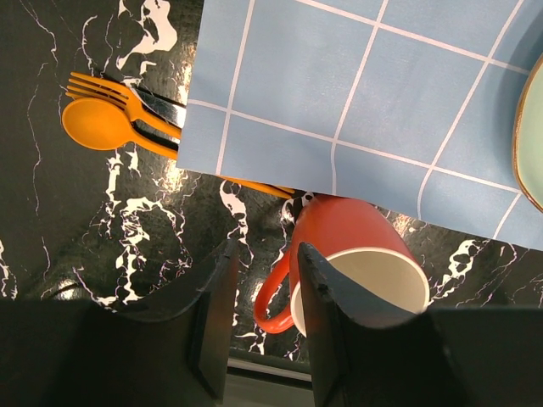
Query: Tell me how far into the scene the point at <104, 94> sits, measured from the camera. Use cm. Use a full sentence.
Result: Along the camera's viewing axis, the point at <104, 94> is 23.6 centimetres out.
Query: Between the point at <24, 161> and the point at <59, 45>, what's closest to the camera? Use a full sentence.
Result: Of the point at <59, 45> and the point at <24, 161>, the one nearer the lens is the point at <59, 45>.
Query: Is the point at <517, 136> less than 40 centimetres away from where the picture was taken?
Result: Yes
